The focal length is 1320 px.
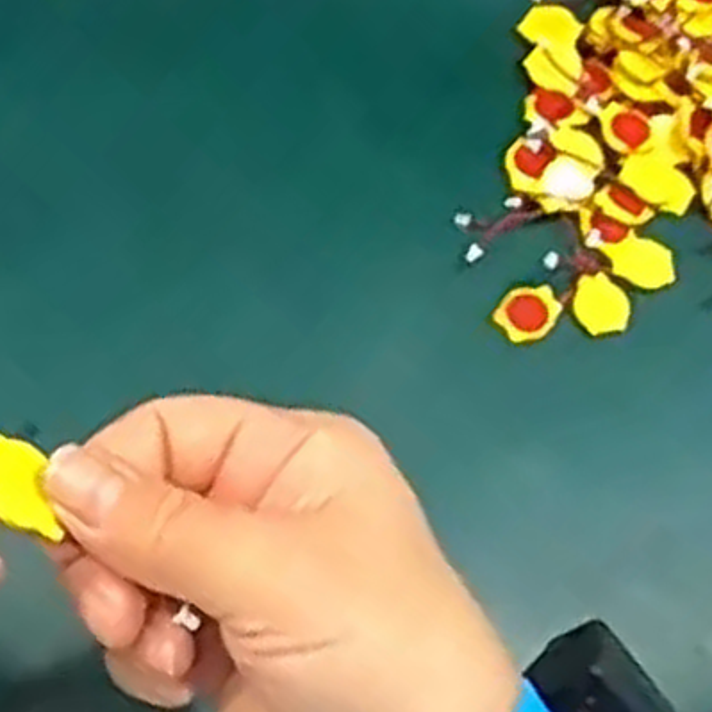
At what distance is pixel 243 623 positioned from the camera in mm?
271

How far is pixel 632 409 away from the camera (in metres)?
0.502

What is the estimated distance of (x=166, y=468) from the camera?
302 millimetres

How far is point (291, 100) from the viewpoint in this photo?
1.682 feet

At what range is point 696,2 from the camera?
561 mm

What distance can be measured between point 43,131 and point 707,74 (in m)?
0.256

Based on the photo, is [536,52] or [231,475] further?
[536,52]

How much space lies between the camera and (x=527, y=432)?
1.613 feet

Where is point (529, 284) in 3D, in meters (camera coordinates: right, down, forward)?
(0.063, -0.026, 0.510)

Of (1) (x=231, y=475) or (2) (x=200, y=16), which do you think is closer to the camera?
(1) (x=231, y=475)

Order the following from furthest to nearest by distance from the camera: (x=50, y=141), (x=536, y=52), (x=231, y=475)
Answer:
(x=536, y=52), (x=50, y=141), (x=231, y=475)

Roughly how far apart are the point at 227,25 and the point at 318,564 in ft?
1.000

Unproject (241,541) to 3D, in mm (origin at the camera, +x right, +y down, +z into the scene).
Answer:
(-24, 38, 271)

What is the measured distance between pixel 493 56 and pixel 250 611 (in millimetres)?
334

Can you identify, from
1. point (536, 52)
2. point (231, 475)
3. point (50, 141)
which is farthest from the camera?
point (536, 52)

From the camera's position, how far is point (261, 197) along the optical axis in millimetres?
498

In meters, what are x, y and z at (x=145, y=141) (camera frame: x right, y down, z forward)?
(-0.079, -0.079, 0.495)

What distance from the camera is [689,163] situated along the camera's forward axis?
1.785 feet

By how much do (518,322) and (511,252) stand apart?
0.090ft

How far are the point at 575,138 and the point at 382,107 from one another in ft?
0.251

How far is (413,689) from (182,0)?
332 millimetres

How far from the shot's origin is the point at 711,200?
538 millimetres
